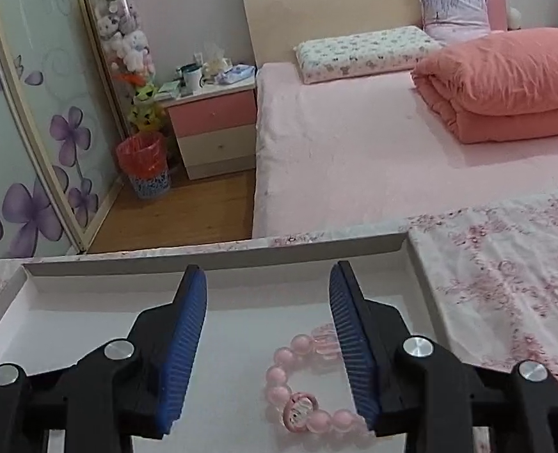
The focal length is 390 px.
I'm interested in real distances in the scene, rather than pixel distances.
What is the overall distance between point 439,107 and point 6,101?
5.156 feet

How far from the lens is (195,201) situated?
185.4cm

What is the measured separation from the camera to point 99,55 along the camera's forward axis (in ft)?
6.25

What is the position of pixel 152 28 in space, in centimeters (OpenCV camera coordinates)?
(-69.4, -106.5, 188.1)

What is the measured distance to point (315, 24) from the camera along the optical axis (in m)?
1.83

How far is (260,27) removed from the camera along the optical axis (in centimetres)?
183.5

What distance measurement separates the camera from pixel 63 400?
69 millimetres

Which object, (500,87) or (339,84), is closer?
(500,87)

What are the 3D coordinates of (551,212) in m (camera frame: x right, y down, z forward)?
(0.238, -0.004, 0.287)

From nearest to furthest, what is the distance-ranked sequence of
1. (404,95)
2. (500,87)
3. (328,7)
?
(500,87) < (404,95) < (328,7)

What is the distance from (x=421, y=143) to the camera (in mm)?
1050

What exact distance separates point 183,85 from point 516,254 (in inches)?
74.92

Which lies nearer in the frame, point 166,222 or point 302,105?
point 302,105

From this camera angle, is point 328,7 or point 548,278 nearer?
point 548,278

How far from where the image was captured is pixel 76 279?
0.984 feet

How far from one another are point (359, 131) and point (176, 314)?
1.15 m

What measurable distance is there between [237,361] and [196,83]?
180.6cm

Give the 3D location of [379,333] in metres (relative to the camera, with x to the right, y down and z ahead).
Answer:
(0.024, 0.026, 0.091)

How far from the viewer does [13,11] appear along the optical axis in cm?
115.9

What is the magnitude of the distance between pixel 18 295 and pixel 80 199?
1.57 m

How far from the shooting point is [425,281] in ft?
0.74

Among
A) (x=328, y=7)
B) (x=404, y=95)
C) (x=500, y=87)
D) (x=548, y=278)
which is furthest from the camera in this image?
(x=328, y=7)

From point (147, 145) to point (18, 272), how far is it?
1807 mm
